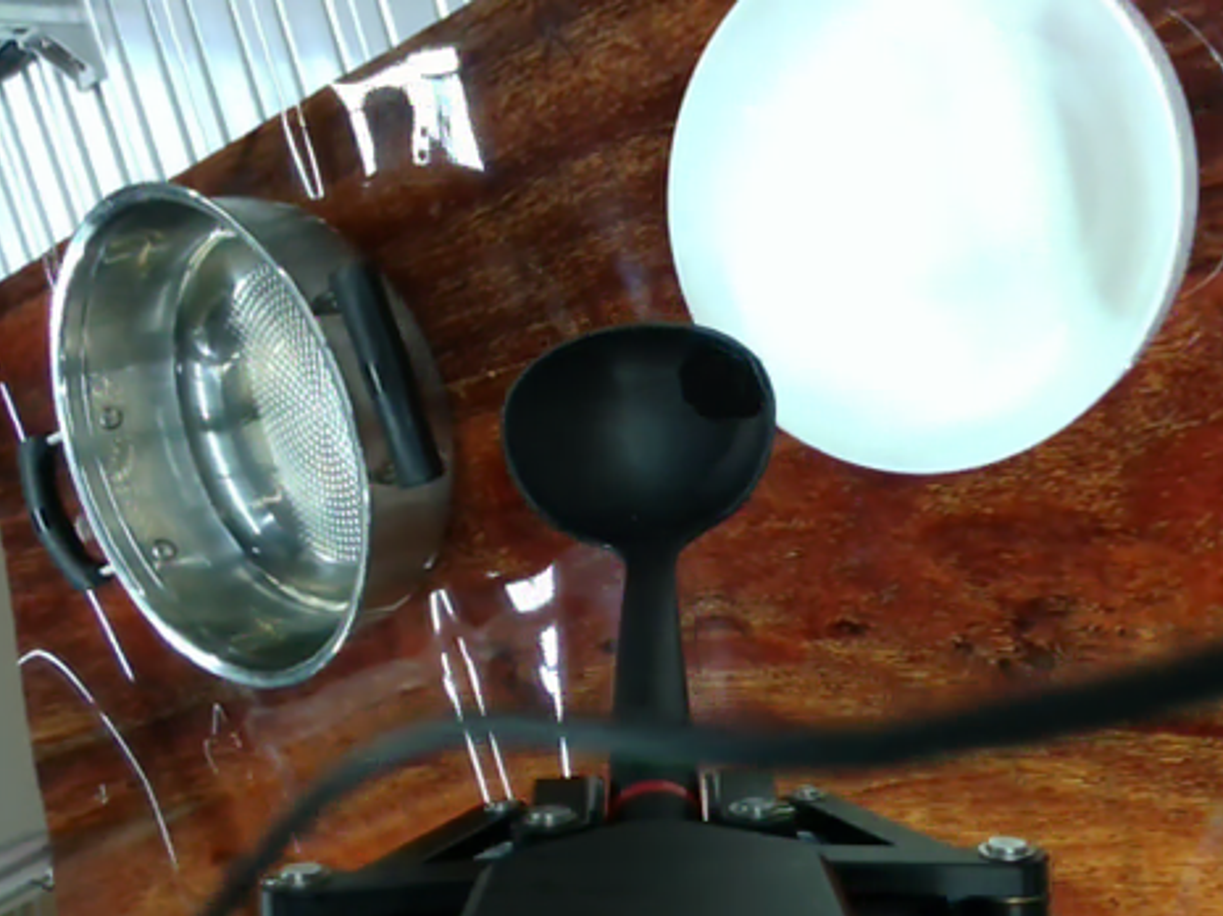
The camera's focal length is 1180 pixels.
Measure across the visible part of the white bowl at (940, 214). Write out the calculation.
True span ≈ 18.5 cm
Edges: (671, 236), (1192, 236)
Span in pixels = 1192 - 671 = 521 px
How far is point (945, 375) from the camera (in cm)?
45.6
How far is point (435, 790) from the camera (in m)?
0.76
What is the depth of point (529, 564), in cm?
66.6
